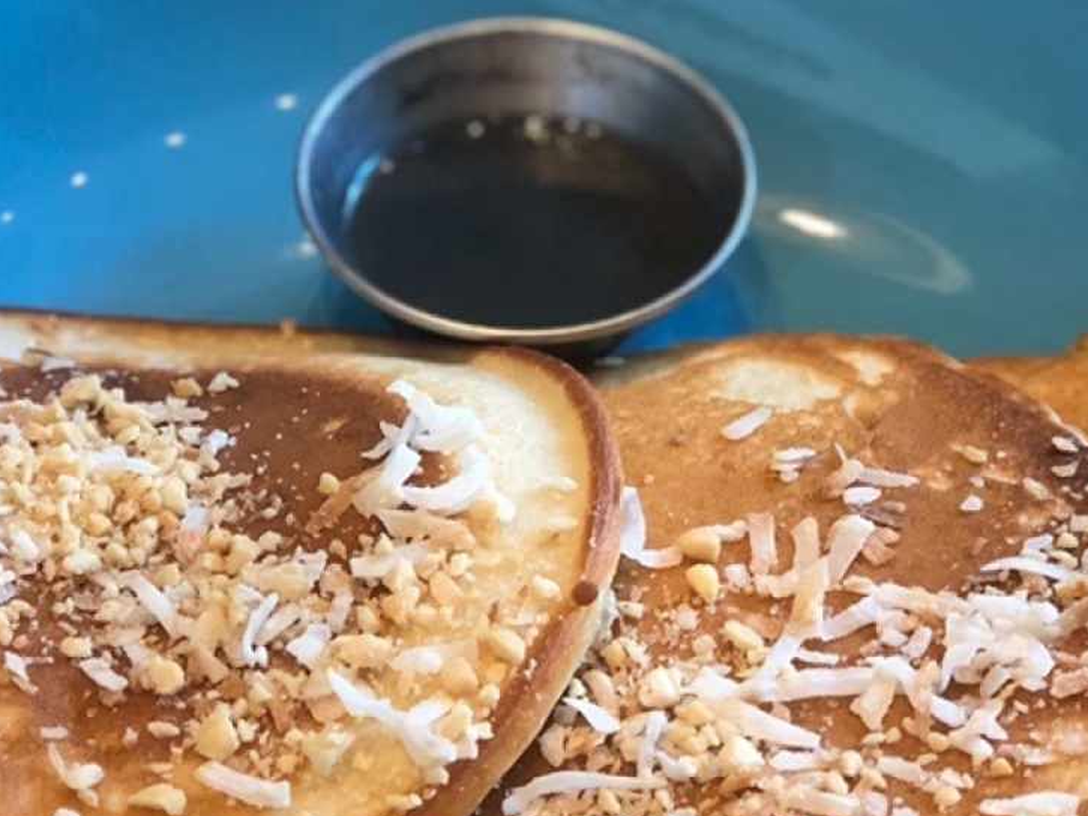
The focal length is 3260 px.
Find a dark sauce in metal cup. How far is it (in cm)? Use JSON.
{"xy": [524, 180], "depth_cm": 46.0}
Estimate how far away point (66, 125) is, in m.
0.461
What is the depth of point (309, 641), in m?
0.360
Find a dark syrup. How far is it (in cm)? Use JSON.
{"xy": [527, 221], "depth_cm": 45.4}
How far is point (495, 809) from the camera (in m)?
0.357
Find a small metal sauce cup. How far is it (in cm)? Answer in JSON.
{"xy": [506, 95], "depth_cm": 46.5}
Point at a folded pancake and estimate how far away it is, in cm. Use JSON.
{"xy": [803, 752], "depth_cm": 35.6}
